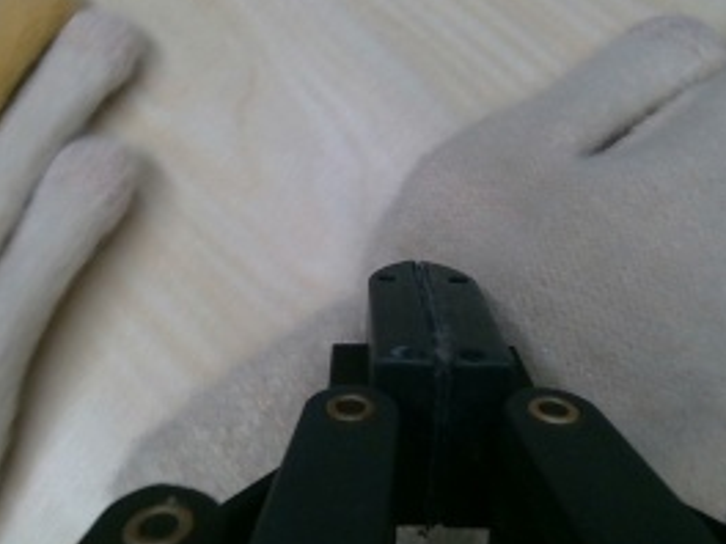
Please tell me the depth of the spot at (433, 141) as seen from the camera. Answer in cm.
13.8
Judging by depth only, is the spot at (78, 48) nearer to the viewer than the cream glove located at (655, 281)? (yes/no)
no
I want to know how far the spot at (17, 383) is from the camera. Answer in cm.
11.4
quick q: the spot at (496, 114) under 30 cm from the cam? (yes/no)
yes
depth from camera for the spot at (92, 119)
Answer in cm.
14.1
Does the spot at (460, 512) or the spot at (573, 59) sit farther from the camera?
spot at (573, 59)
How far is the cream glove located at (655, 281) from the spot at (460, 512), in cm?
5.9
